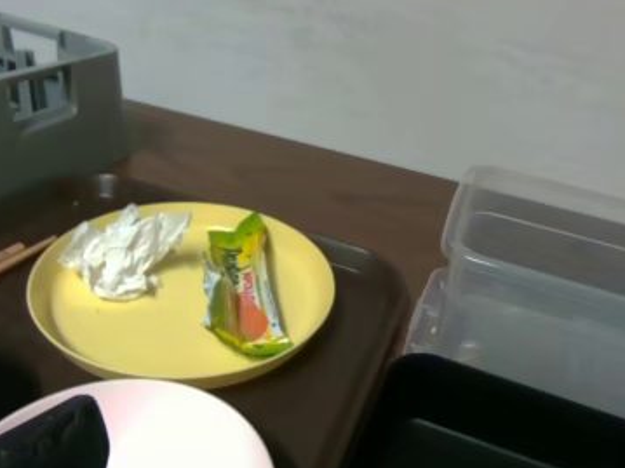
- In the camera view, is neither 'the gripper is right of the tissue @ (112, 254)' nor 'the tissue @ (112, 254) is left of the gripper' false?
- Yes.
- To centre the tissue @ (112, 254) in a zoomed-in view, which direction should the view window pan, right or left?
- Left.
